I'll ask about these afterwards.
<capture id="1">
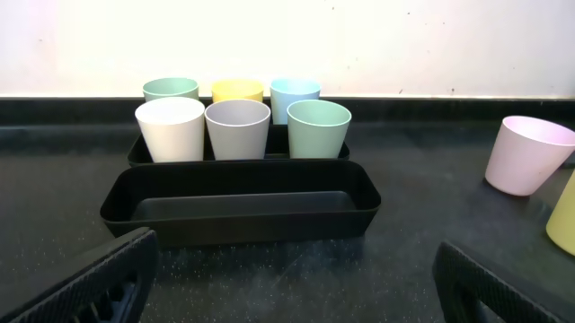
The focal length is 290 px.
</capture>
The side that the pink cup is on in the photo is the right.
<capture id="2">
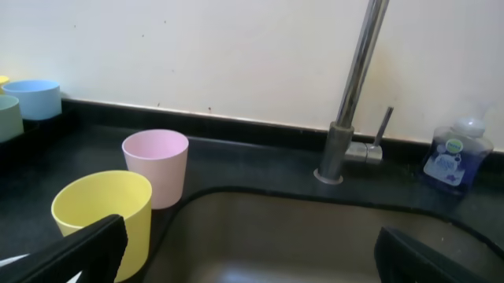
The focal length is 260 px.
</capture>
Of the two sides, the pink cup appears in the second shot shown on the left.
